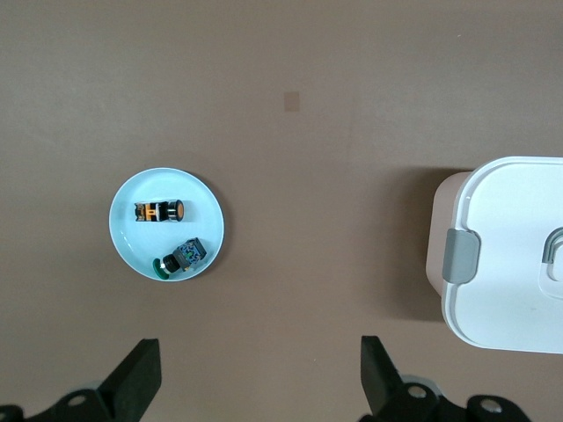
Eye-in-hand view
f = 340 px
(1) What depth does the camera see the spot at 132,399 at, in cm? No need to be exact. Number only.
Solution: 12
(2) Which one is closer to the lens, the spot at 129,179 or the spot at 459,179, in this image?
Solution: spot at 459,179
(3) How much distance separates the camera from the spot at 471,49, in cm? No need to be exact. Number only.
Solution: 50
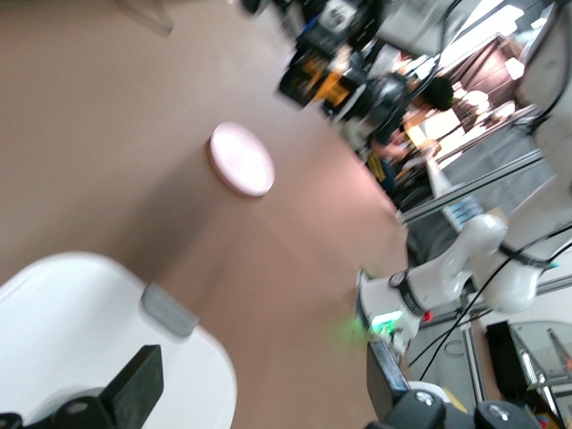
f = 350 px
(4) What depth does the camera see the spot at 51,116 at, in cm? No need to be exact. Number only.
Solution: 52
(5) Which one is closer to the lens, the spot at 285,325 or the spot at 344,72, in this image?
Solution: spot at 344,72
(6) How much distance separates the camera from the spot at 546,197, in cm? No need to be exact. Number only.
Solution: 66
